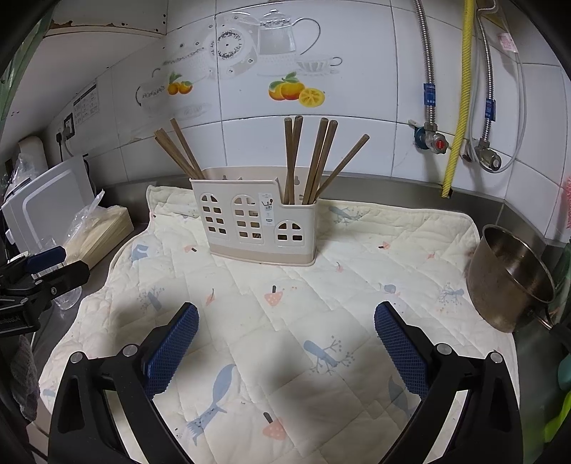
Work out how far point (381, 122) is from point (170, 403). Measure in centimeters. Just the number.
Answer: 51.3
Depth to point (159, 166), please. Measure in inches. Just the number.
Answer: 17.8
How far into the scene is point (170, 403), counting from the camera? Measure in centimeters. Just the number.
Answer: 16.6
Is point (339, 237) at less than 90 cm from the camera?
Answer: yes
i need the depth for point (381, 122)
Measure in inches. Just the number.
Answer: 12.7
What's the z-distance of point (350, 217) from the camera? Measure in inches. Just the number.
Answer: 15.6
